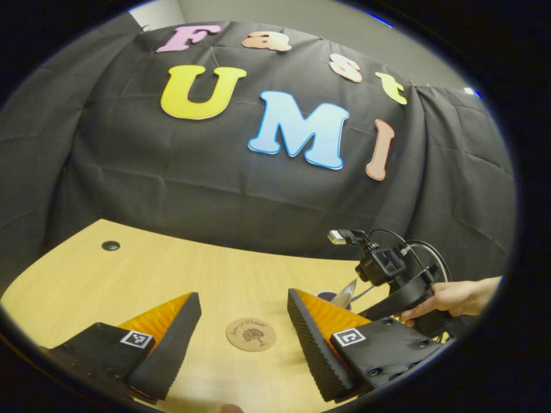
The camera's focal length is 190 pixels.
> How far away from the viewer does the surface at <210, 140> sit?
Somewhere near 0.683 metres.
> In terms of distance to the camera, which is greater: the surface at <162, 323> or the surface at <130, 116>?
The surface at <130, 116> sits farther back.
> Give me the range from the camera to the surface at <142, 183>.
Looks like 0.632 metres.
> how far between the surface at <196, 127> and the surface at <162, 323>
0.781 metres or so.
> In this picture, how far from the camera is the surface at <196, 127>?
Somewhere near 0.649 metres.
